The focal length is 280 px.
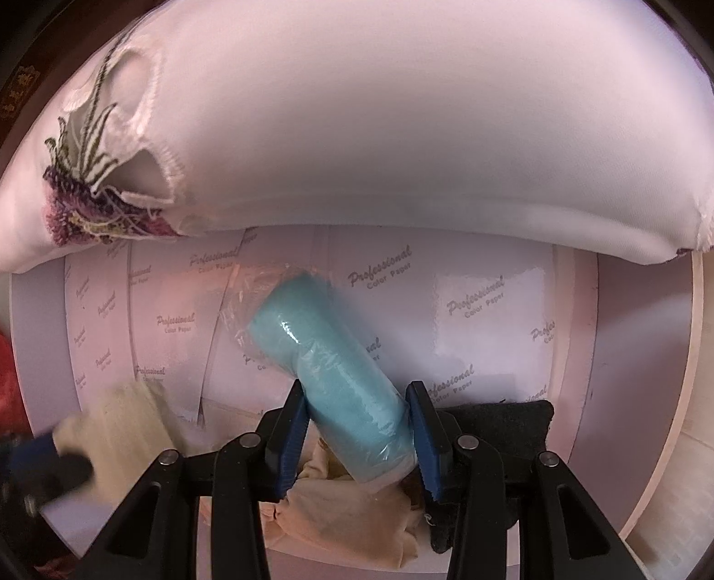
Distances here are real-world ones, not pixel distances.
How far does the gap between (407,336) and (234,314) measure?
0.313 ft

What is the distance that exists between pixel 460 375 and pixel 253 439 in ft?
0.350

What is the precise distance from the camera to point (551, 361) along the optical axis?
128 millimetres

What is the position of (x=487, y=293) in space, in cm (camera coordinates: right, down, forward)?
(6.6, 0.1, 13.1)

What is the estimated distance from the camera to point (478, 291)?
0.132m

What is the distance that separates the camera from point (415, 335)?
0.135m

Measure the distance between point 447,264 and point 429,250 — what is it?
12 millimetres

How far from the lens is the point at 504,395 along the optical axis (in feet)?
0.429

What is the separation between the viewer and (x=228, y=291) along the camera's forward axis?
148mm

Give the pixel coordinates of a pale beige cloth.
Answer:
(351, 515)

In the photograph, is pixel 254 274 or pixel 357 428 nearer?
pixel 357 428

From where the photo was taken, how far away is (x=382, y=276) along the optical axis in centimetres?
13.6

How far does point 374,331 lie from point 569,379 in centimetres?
12.4

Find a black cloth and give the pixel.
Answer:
(501, 419)

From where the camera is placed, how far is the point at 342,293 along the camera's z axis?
138 millimetres

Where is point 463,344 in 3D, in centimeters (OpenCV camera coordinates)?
(5.4, 2.7, 13.3)

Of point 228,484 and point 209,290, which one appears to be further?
point 209,290

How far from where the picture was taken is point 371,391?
0.100 m

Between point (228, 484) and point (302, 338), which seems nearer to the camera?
point (228, 484)
